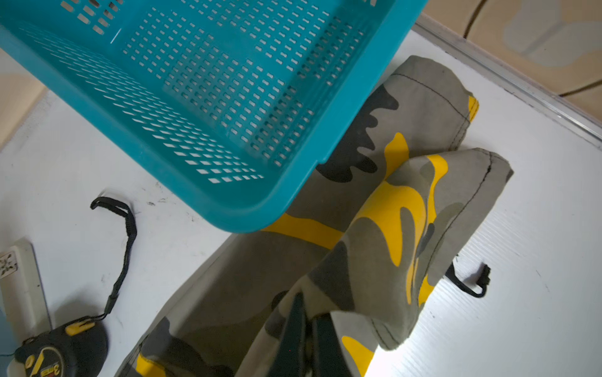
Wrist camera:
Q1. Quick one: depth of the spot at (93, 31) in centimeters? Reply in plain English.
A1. 24.9 cm, roughly.

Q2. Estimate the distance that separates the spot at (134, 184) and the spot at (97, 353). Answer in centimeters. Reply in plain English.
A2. I get 16.3 cm.

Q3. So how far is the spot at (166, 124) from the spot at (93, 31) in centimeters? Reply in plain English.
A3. It comes to 19.1 cm.

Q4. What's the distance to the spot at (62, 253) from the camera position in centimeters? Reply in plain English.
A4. 24.7 cm, roughly.

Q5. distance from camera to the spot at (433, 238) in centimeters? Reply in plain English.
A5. Maybe 18.5 cm.

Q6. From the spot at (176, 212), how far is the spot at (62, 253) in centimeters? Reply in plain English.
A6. Roughly 14.9 cm.

